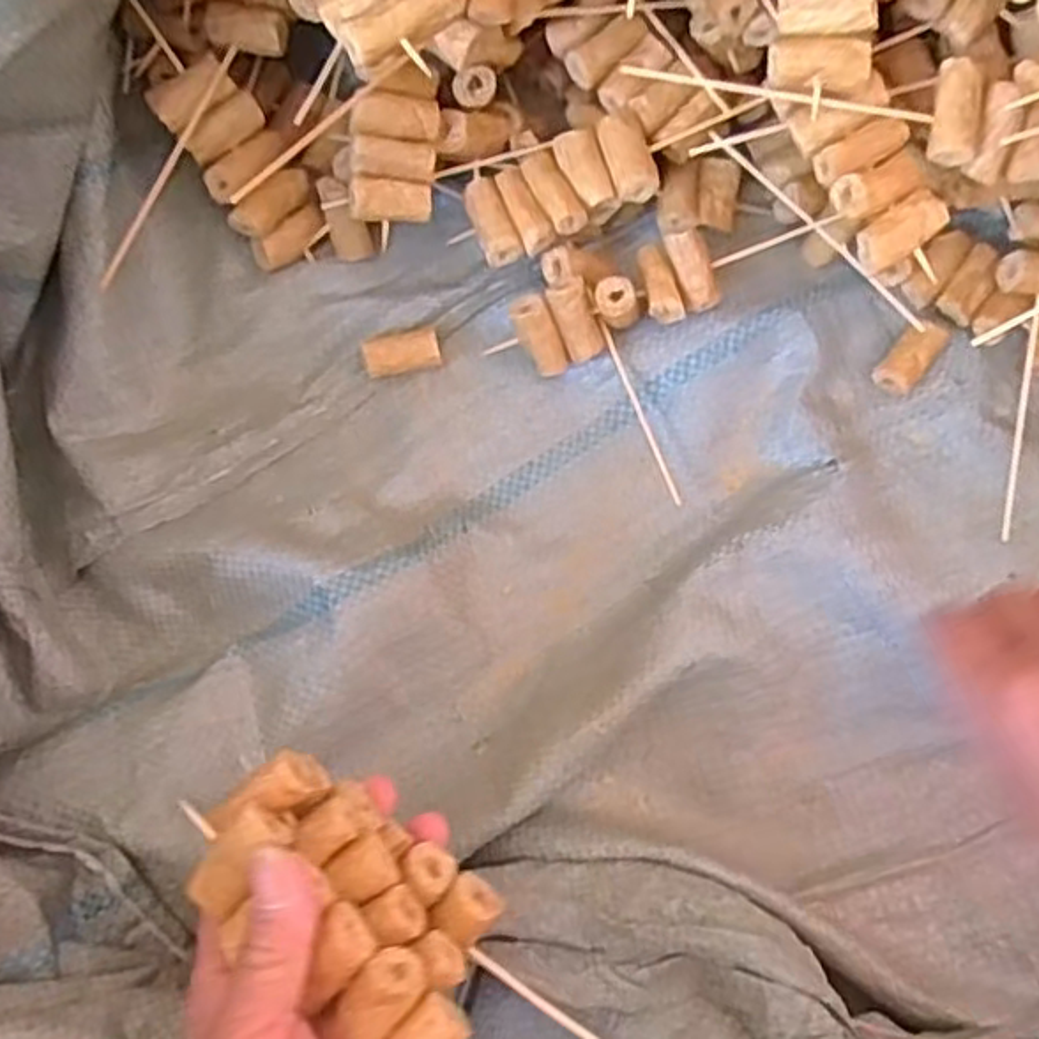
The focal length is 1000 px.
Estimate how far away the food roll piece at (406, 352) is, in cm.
49.5
